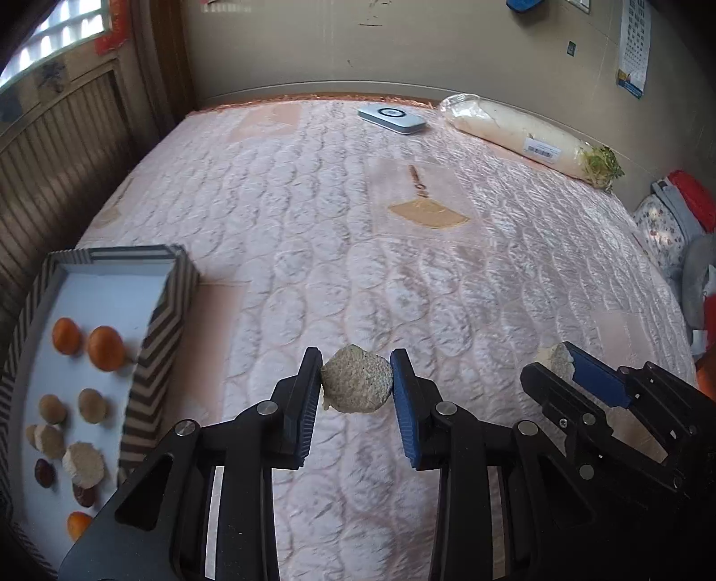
What depth does the camera see the spot at column 236, row 391 at? In cm, please.
Answer: 14.6cm
How far is the spot at column 373, row 378 located from the spot at column 143, row 315? In cm, please.
Answer: 18.1cm
Could you estimate how much farther the spot at column 539, row 165 is from the camera than the spot at column 143, row 315? In cm, please.
Answer: 15.9cm
From the camera's point of view, is the spot at column 373, row 378 more than 20cm away?
Answer: Nope
Depth reading at the spot at column 406, row 100? In cm, please.
Answer: 42.9cm
